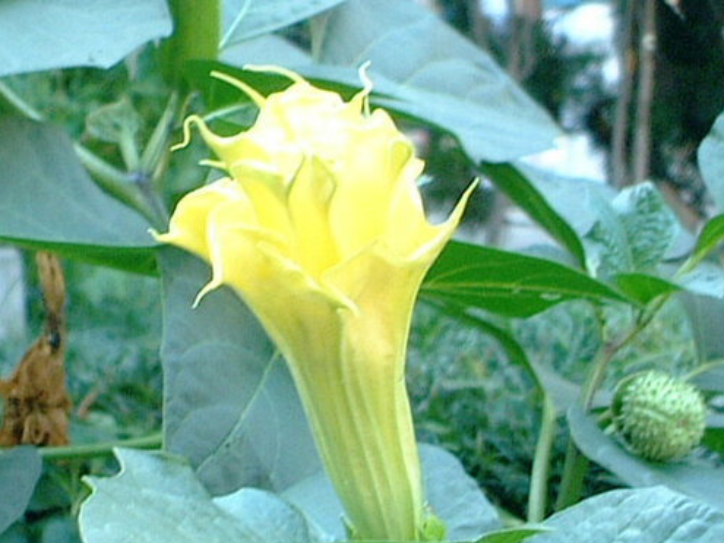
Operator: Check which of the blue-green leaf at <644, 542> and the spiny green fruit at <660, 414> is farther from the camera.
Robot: the spiny green fruit
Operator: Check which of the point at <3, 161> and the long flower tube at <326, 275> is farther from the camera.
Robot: the point at <3, 161>
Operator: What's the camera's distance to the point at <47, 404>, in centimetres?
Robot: approximately 82.0 cm
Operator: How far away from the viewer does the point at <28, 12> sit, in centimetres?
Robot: approximately 65.3 cm
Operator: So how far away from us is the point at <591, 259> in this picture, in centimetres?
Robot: approximately 73.8 cm
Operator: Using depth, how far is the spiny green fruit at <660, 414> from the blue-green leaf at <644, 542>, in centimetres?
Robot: approximately 16.7 cm
